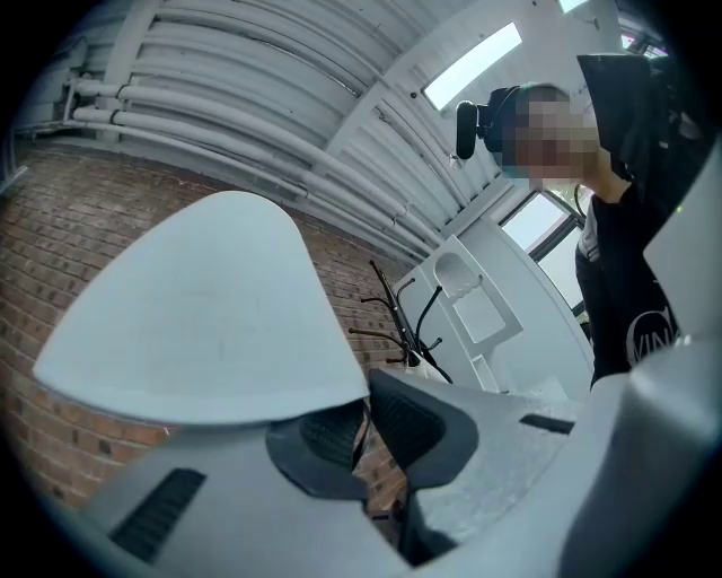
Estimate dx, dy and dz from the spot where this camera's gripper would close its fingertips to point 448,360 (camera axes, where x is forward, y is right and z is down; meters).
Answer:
(0.708, 0.456, 0.346)

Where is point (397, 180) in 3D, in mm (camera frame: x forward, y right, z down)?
(1564, 365, -1091)

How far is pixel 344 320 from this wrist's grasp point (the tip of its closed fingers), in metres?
0.741

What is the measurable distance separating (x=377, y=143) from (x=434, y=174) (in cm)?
74.9

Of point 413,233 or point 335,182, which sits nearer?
point 335,182

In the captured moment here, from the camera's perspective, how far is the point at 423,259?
80.28 inches

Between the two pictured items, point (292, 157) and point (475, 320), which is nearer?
point (475, 320)

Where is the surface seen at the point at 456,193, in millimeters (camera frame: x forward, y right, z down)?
(1823, 1179, -1164)

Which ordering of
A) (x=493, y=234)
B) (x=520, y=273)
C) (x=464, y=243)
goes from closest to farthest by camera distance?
1. (x=520, y=273)
2. (x=493, y=234)
3. (x=464, y=243)

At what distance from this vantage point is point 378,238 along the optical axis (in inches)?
66.15

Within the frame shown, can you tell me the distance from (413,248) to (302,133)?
1.577 meters

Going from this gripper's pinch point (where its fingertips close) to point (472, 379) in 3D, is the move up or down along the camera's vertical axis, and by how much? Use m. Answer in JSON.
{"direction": "down", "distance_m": 0.411}

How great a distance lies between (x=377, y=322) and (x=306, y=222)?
86.1 cm

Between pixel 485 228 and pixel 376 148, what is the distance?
1.649 metres

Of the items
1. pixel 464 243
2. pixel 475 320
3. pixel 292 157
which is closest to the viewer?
pixel 475 320

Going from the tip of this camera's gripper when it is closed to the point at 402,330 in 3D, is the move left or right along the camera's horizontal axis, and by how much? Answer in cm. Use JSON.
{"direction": "right", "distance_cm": 14.2}

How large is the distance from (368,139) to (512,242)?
1.902m

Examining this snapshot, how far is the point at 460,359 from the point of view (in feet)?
2.531

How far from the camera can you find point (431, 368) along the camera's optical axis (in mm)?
481

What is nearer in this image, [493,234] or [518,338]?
[518,338]

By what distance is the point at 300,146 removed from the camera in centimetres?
84.3

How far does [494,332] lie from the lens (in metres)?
0.685

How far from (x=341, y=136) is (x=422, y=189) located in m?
1.082

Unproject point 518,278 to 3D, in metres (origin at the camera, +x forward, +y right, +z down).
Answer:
(1.482, 1.709, -0.091)

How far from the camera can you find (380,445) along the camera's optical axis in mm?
518

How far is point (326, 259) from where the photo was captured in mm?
1057

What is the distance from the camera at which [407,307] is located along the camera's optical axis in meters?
1.100
